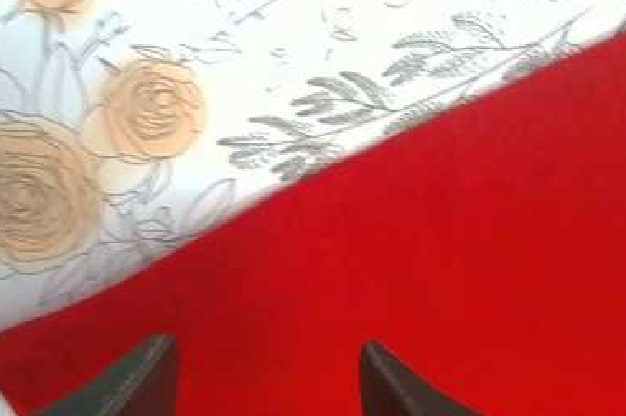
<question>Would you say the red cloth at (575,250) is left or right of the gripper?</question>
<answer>right</answer>
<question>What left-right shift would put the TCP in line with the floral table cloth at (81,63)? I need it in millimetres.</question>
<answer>47 mm left</answer>
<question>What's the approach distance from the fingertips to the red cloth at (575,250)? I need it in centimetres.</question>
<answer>5.8 cm</answer>
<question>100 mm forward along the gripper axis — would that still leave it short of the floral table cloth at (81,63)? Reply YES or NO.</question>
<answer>NO</answer>
